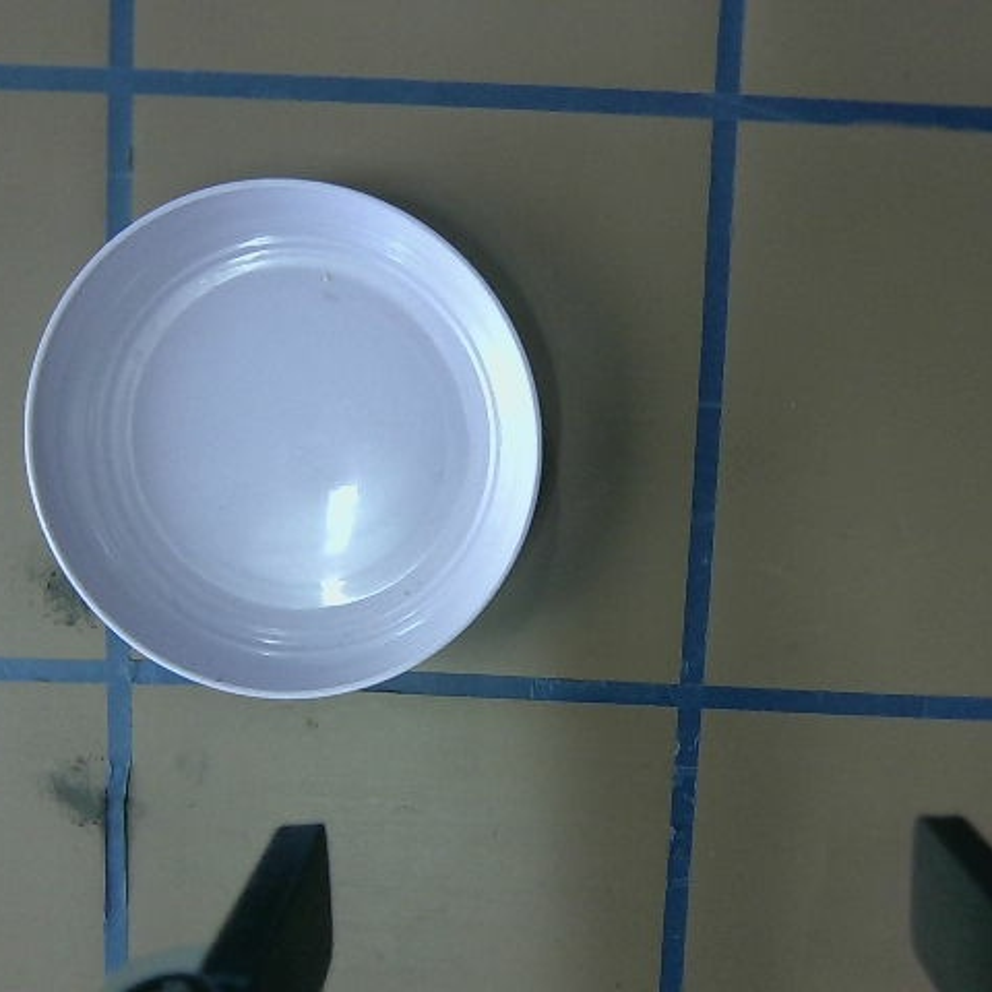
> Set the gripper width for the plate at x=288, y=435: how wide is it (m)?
0.201 m
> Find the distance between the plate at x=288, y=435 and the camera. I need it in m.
0.393 m
